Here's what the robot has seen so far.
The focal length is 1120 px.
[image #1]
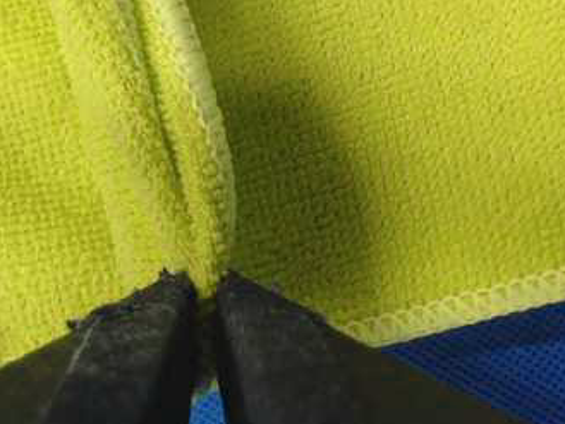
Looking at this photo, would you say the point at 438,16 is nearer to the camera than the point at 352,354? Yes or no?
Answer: No
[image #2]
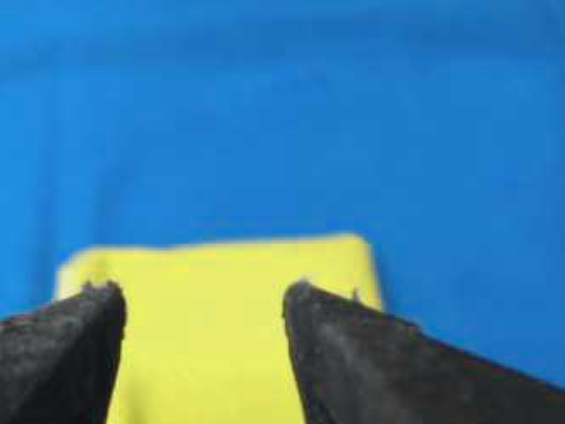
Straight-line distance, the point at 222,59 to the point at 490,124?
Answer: 6.1 inches
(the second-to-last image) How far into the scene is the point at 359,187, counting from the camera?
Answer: 7.2 inches
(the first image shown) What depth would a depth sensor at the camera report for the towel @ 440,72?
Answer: 7.4 inches
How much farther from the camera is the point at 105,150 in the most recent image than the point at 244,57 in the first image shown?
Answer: 15.7 inches
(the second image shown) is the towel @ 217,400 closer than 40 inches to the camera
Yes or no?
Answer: Yes
